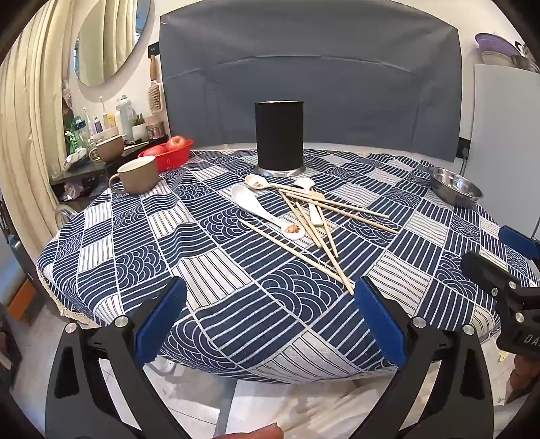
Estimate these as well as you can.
(1) So how far is the surface at column 213, row 282 from the surface at column 328, row 376? (Unit: cm) Digits only.
Solution: 14.8
(2) Estimate the distance from the camera to the surface at column 213, row 282. (Unit: cm) Digits only.
Solution: 20.9
(3) Depth of the surface at column 230, row 72 minus depth of the surface at column 315, row 295? (Unit: cm) Digits only.
Solution: 37.4
